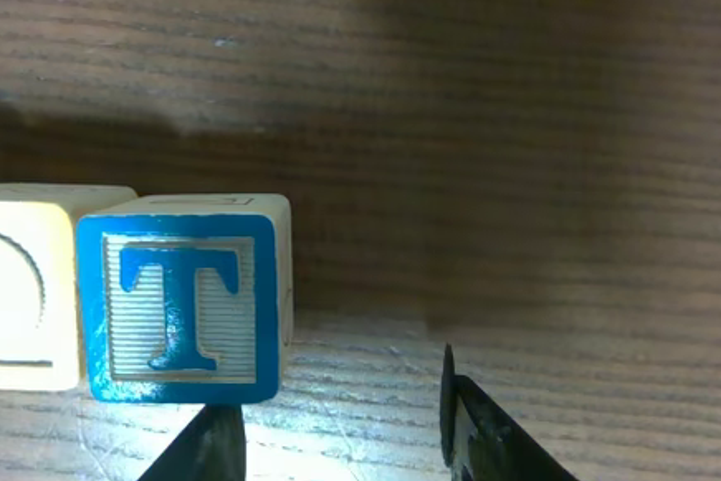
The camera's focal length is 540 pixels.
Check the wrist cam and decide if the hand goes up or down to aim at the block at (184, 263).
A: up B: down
A: up
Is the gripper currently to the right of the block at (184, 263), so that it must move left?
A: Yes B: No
A: Yes
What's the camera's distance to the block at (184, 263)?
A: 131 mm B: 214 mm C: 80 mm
C: 80 mm
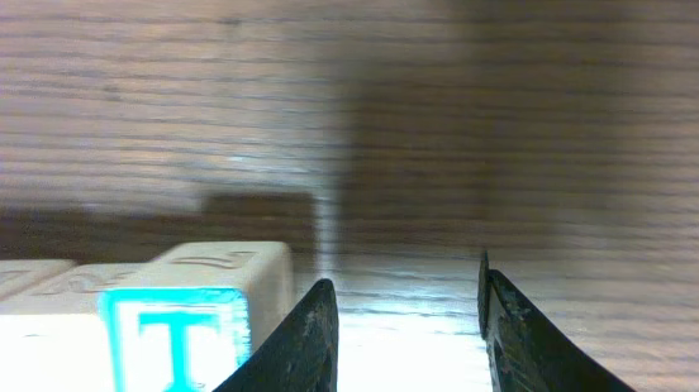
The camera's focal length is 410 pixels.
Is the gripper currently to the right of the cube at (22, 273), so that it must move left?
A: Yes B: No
A: Yes
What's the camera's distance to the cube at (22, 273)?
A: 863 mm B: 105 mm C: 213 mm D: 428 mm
B: 105 mm
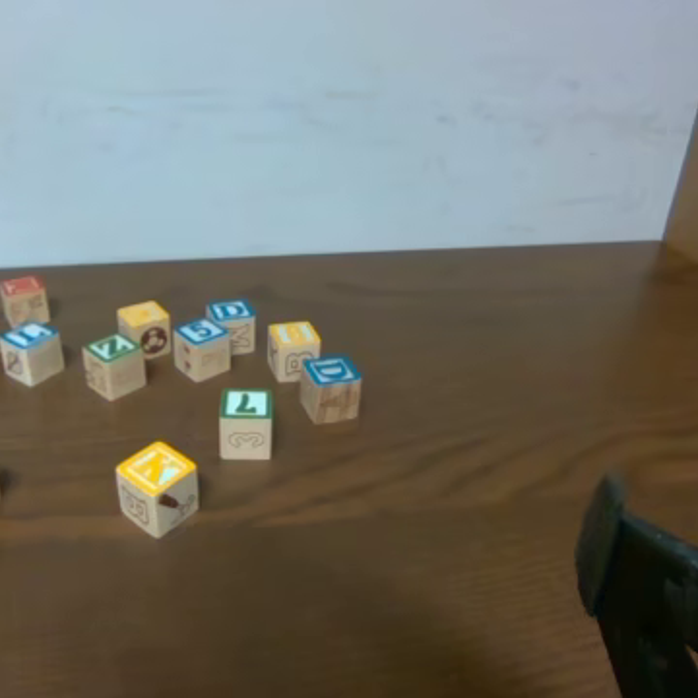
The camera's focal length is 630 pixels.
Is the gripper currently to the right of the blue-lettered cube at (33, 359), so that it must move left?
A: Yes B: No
A: Yes
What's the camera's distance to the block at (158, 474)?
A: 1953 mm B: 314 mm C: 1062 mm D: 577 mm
B: 314 mm
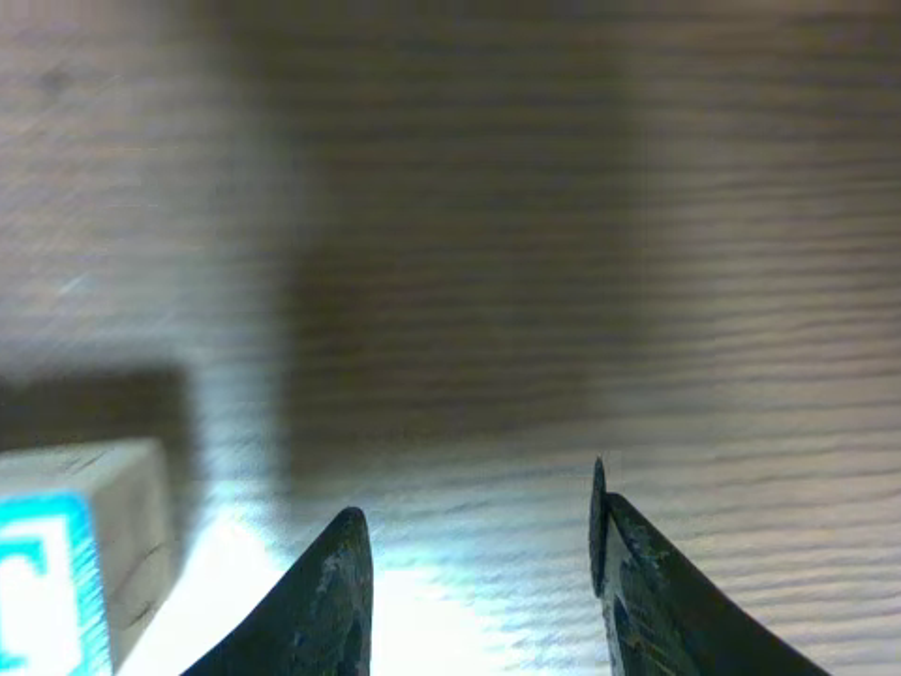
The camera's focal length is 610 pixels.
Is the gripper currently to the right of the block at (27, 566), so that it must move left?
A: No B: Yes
B: Yes
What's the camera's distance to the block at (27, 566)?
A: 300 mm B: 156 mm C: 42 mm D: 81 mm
D: 81 mm
